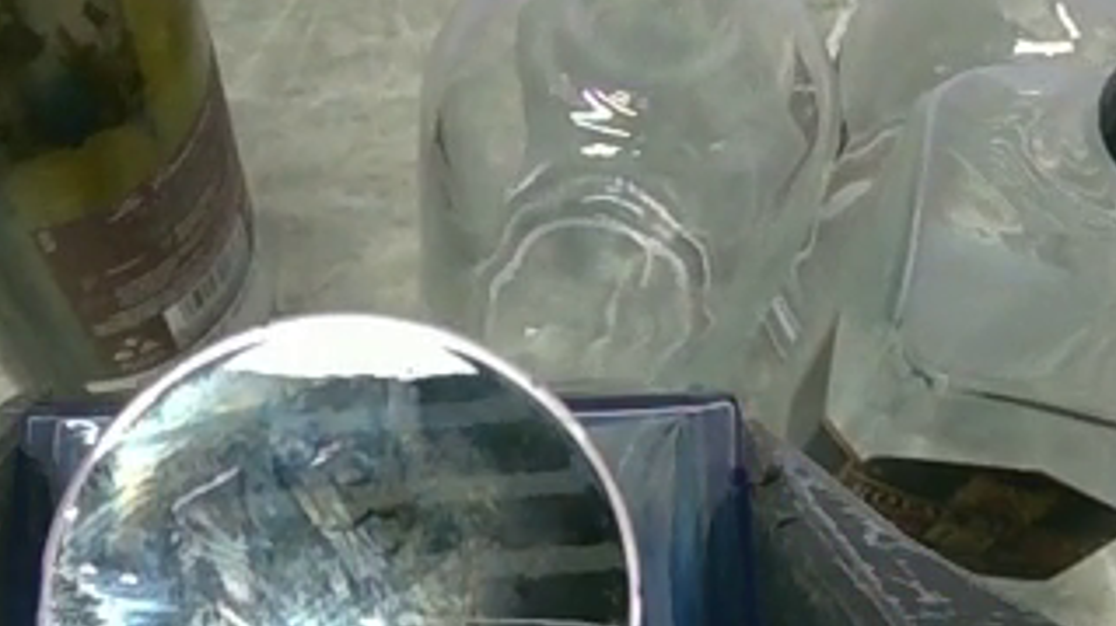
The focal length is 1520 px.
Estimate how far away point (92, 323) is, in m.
0.326
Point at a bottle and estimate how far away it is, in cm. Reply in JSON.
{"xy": [631, 78], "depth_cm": 29.7}
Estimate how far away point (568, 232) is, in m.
0.326
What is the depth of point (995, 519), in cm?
28.6
